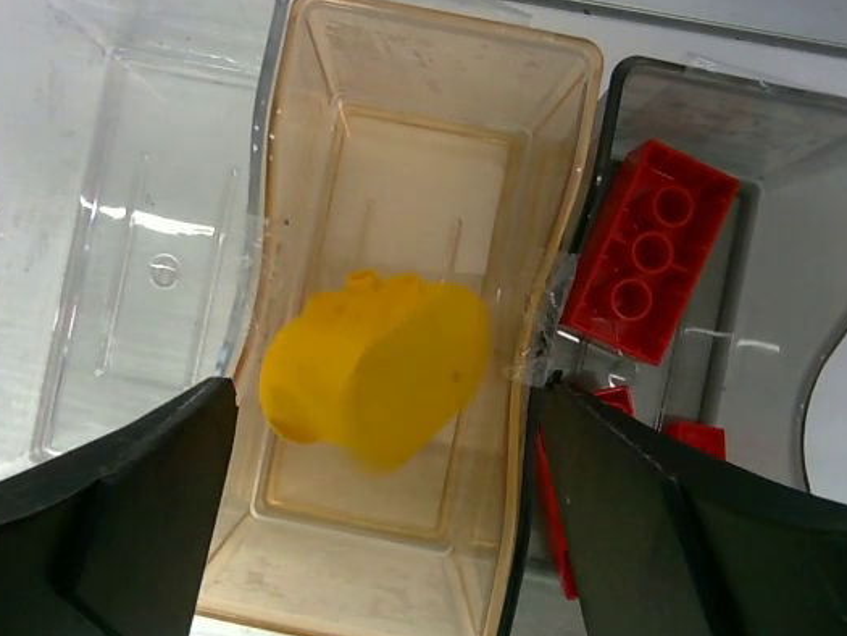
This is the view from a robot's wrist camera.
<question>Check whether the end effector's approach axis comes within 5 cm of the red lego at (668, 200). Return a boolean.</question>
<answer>False</answer>
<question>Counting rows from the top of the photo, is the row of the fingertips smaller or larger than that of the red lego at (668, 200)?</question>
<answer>Larger</answer>
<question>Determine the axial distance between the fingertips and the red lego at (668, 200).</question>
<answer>2.9 in</answer>
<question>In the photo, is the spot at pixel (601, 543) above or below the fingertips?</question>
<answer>Below</answer>
